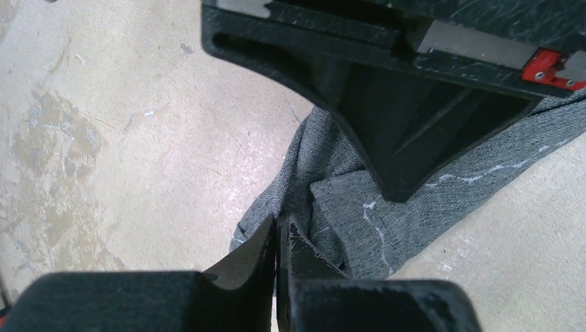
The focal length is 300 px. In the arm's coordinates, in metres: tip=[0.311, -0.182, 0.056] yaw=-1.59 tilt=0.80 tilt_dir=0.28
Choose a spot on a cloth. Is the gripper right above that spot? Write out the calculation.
Cloth: at (369, 232)
Where the gripper would land: (304, 203)
Gap right in the image ≈ 0.042 m
Gap up in the image ≈ -0.007 m
Image right, in the arm's axes = (cos(yaw), sin(yaw)) = (cos(-1.59), sin(-1.59)) = (-0.019, -1.000)
Image up, in the arm's axes = (-sin(yaw), cos(yaw)) = (1.000, -0.019)
Move = gap right × image right + gap up × image up = 0.042 × (-0.019, -1.000) + (-0.007) × (1.000, -0.019) = (-0.008, -0.042) m
Target = tip + move = (0.311, -0.182) + (-0.008, -0.042) = (0.303, -0.224) m
Distance to move = √((-0.008)² + (-0.042)²) = 0.043 m
Lined up (within 0.02 m)? 0.043 ≥ 0.02, so no
